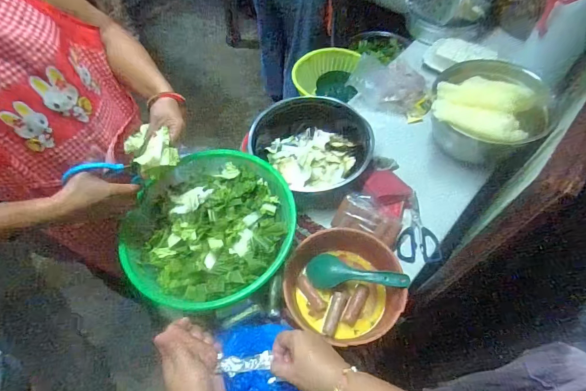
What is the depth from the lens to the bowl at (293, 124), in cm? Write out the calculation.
Edge pixels: (274, 104), (356, 190)
Actual size across the line of sight: about 28.6 cm
Apparent size = sqrt((356 - 274)^2 + (190 - 104)^2) = 119 px
Focal length: about 350 px
Depth = focal length * actual size / apparent size = 350 * 28.6 / 119 = 84.1 cm
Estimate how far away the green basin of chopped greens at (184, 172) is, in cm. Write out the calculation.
Edge pixels: (120, 231), (295, 231)
Actual size across the line of sight: about 33.6 cm
Apparent size = 295 - 120 = 175 px
Depth = focal length * actual size / apparent size = 350 * 33.6 / 175 = 67.2 cm
